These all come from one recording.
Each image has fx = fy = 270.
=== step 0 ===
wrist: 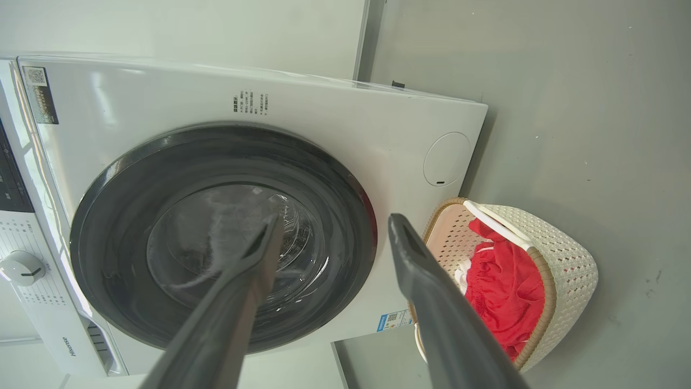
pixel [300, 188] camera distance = 17 in.
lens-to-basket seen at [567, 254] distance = 12 in.
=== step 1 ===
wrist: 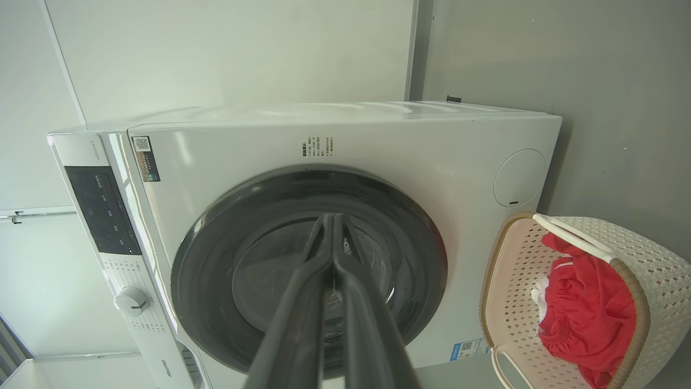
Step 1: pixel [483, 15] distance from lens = 26 in.
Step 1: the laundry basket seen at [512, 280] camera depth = 20 in.
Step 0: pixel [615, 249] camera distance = 13 in.
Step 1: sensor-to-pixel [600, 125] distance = 16 in.
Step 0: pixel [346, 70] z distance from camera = 37 in.
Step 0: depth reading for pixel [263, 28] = 32 in.
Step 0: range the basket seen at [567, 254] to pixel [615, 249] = 4 in.
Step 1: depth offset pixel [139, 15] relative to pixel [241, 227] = 15 in.
